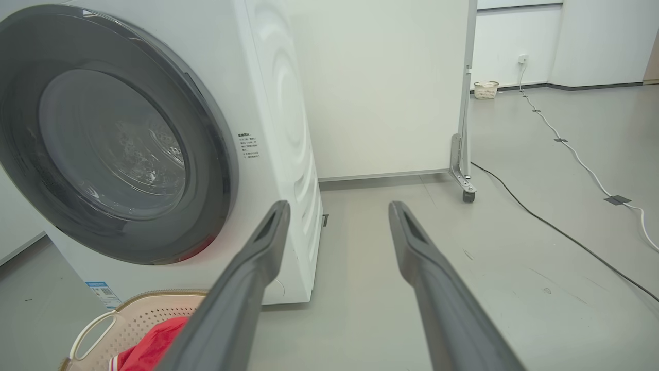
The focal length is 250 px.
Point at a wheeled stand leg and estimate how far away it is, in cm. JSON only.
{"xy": [456, 140], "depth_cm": 105.3}
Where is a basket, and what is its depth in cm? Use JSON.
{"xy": [154, 307], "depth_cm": 58.5}
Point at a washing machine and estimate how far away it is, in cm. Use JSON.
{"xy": [156, 151], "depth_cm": 47.9}
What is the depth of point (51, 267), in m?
1.030
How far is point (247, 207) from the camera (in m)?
0.518
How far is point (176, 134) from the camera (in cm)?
42.4
